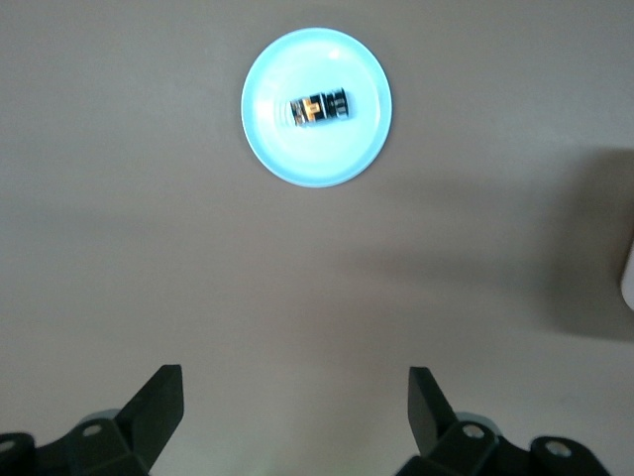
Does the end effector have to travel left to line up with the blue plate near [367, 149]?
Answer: No.
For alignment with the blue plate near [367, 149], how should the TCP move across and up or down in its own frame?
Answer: 0.069 m right / 0.151 m up.
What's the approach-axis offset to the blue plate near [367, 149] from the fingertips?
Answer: 0.338 m.
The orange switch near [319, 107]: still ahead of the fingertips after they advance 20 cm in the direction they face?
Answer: Yes.
